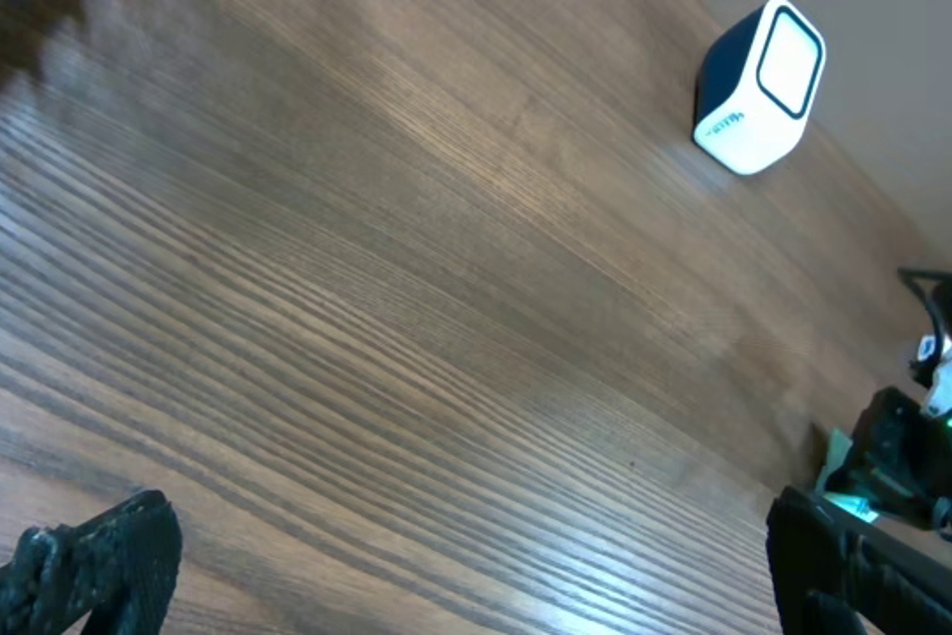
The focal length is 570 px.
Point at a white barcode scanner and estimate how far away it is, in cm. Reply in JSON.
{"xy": [762, 67], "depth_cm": 48.4}
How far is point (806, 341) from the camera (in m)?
0.543
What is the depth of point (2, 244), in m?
0.232
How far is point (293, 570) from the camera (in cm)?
25.9
